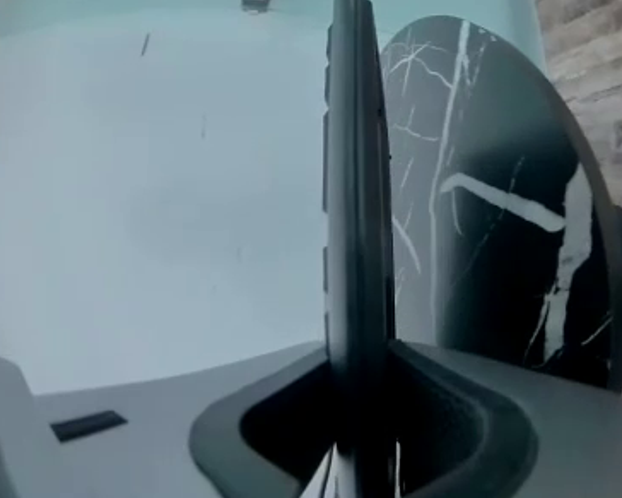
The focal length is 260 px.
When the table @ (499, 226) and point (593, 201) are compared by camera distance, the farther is the table @ (499, 226).
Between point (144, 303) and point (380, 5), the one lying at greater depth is point (144, 303).
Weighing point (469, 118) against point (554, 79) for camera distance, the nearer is point (469, 118).
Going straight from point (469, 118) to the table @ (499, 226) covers eight centimetres.
